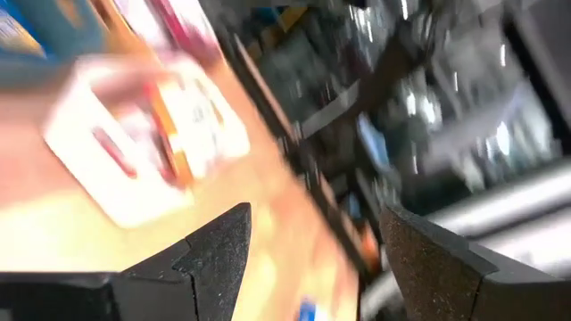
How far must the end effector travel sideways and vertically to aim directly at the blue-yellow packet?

Left 9.4 in, up 2.7 in.

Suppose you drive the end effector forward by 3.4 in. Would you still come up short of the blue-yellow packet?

Yes.

